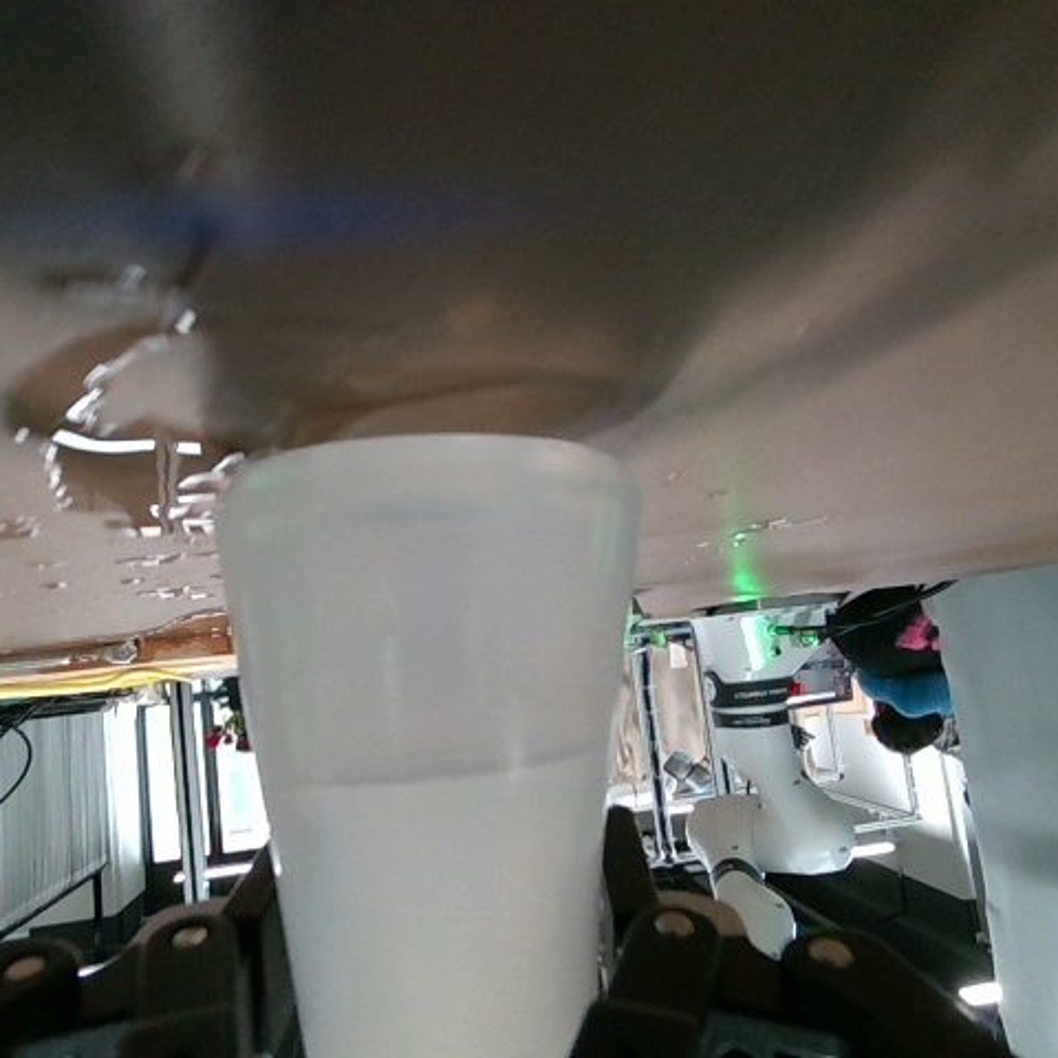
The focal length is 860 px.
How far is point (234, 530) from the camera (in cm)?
12.7
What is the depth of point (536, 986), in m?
0.12
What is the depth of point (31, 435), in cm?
12.0
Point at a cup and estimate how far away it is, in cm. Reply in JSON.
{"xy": [428, 589], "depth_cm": 11.5}
